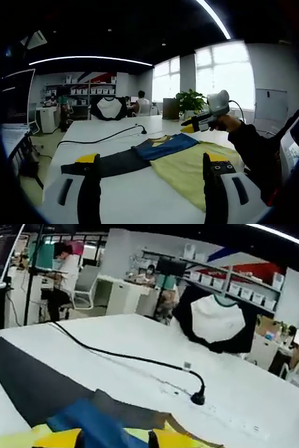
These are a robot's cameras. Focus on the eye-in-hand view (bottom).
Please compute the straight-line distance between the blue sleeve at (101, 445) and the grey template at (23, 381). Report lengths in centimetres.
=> Approx. 19.1 cm.
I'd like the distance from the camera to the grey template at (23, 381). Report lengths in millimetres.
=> Approx. 289 mm.
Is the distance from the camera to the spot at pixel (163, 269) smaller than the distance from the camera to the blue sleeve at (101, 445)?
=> No.
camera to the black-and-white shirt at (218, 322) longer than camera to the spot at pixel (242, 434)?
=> Yes.
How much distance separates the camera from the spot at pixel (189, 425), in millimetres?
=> Approx. 329 mm.
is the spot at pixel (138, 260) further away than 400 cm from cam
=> Yes.
